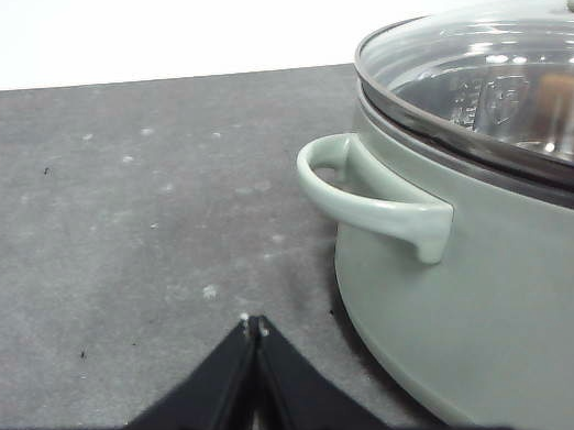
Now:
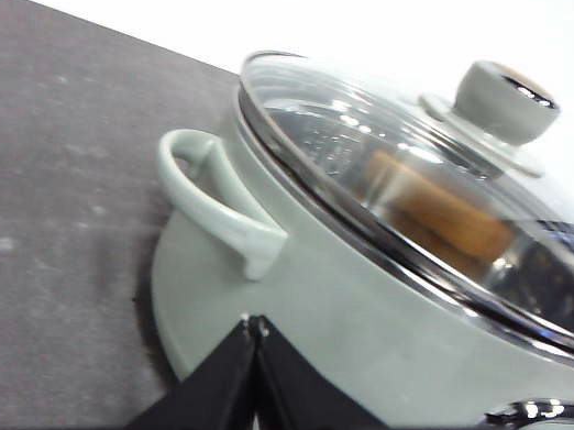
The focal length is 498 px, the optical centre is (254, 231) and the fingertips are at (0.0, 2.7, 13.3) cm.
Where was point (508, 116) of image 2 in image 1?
out of view
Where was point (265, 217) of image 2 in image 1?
[423, 196]
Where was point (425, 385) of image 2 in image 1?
out of view
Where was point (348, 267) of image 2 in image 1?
[538, 222]
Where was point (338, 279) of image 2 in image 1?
[530, 238]
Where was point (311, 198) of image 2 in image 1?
[468, 161]
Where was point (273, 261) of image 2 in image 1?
[446, 238]
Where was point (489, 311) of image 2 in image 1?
out of view
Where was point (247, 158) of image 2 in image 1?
[387, 144]
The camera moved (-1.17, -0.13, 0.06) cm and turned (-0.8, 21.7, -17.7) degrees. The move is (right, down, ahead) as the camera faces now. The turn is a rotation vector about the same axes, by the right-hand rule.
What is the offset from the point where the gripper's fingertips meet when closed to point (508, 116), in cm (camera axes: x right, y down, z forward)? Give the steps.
In image 1: out of view, so can't triangulate
Depth by eye ≈ 22.4 cm
Right of the camera = (x − centre x) × depth ÷ focal length = (508 − 254) × 22.4 ÷ 498 = 11.4 cm
Down from the camera = (y − centre y) × depth ÷ focal length = (116 − 231) × 22.4 ÷ 498 = -5.2 cm
Offset = (right, down, depth) − fingertips = (11.4, -5.2, 22.4) − (0.0, 2.7, 13.3) = (11.4, -7.9, 9.1) cm
Is that point where the fingertips would close? no
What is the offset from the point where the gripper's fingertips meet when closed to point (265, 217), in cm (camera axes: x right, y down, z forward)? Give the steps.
In image 1: (423, 196)
Lens distortion: small
With the camera's turn undone = (423, 196) rotated by (0.8, -21.7, 17.7) degrees = (235, 213)
Shift in x = 235 − 265 = -30 px
Pixels from centre = 235 − 254 = -19 px
Depth = (focal length × move right − pixels from centre × move ahead) ÷ shift = (498 × (-1.17) − (-19) × 0.06) ÷ (-30) = (-582.66 − (-1.14)) ÷ (-30) = -581.52 ÷ (-30) = 19.4 cm
Right of the camera = (x − centre x) × depth ÷ focal length = (265 − 254) × 19.4 ÷ 498 = 0.4 cm
Down from the camera = (y − centre y) × depth ÷ focal length = (217 − 231) × 19.4 ÷ 498 = -0.5 cm
Offset = (right, down, depth) − fingertips = (0.4, -0.5, 19.4) − (0.0, 2.7, 13.3) = (0.4, -3.2, 6.1) cm
Is that point where the fingertips would close? no
